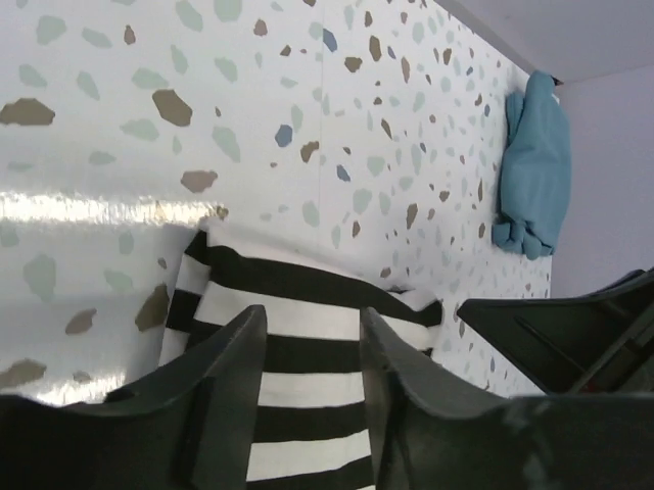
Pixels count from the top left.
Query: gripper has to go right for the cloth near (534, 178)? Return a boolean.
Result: True
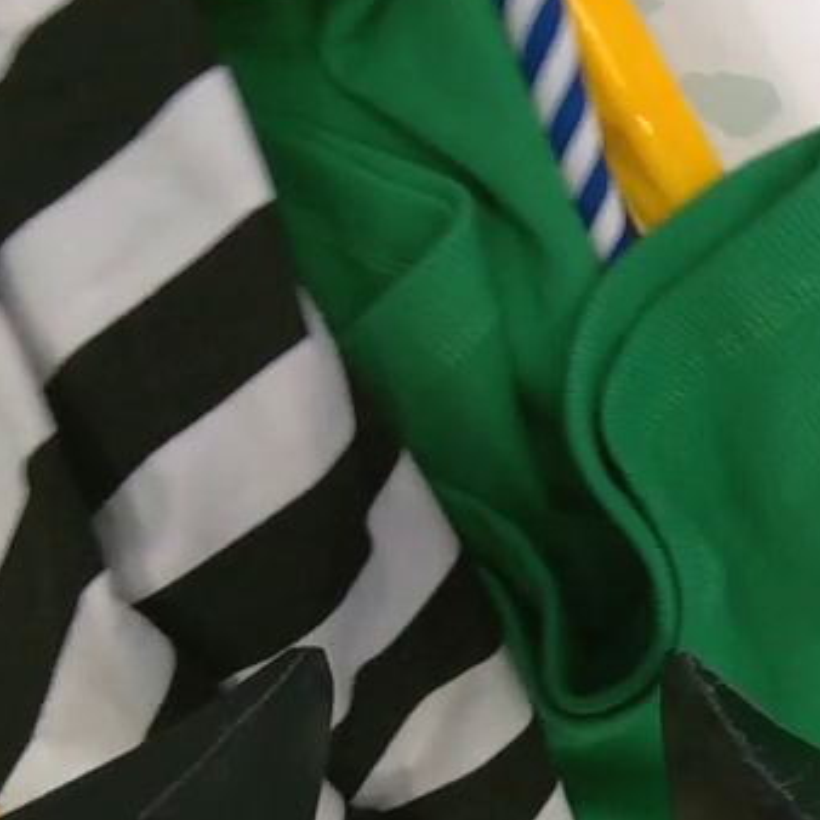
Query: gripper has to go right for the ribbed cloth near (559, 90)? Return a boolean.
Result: True
